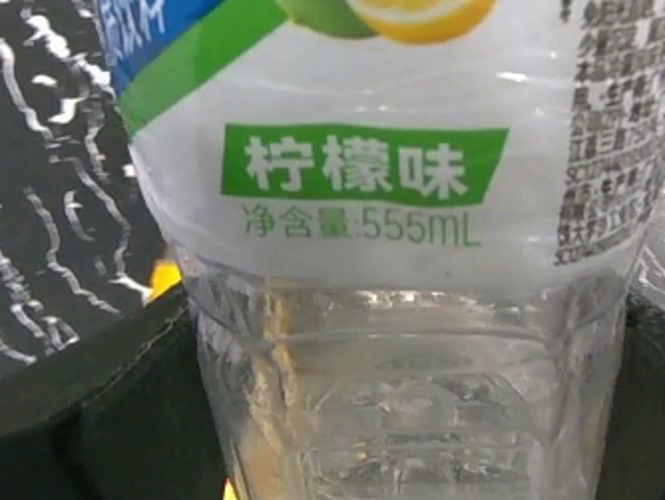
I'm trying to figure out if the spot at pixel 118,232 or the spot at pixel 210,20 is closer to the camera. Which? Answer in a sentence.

Measured from the camera, the closer of the spot at pixel 118,232 and the spot at pixel 210,20 is the spot at pixel 210,20.

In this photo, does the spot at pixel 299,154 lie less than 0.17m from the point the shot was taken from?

Yep

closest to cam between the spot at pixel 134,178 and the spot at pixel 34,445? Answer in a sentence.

The nearer to the camera, of the spot at pixel 134,178 and the spot at pixel 34,445, is the spot at pixel 34,445.

